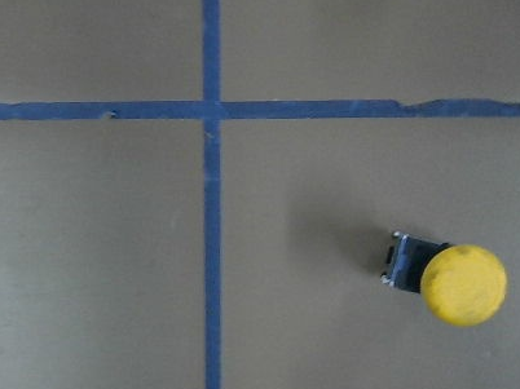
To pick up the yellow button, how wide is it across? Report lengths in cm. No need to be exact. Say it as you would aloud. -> four centimetres
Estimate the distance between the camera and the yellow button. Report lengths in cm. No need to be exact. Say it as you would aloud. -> twenty-eight centimetres
